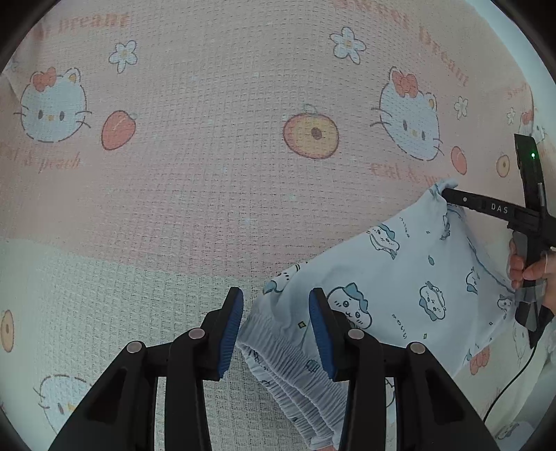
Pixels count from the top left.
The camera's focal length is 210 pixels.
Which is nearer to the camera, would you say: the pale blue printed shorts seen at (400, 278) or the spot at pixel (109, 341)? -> the spot at pixel (109, 341)
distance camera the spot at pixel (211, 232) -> about 17.3cm
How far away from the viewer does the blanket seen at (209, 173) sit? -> about 20.2cm
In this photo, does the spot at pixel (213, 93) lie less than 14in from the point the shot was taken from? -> yes
